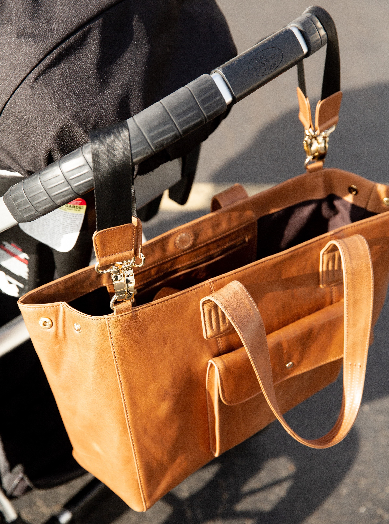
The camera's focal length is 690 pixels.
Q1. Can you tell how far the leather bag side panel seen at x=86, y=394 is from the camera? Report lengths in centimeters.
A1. 83.9 cm

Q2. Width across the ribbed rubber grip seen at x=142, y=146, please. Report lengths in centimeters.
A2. 4.7 cm

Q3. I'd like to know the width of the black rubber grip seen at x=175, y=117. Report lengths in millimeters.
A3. 46 mm

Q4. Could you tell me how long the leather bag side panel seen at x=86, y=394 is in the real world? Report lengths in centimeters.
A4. 27.0 cm

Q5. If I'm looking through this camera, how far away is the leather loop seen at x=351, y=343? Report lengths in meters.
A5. 0.943 m

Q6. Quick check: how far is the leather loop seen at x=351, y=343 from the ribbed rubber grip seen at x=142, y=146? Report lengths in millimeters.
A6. 417 mm

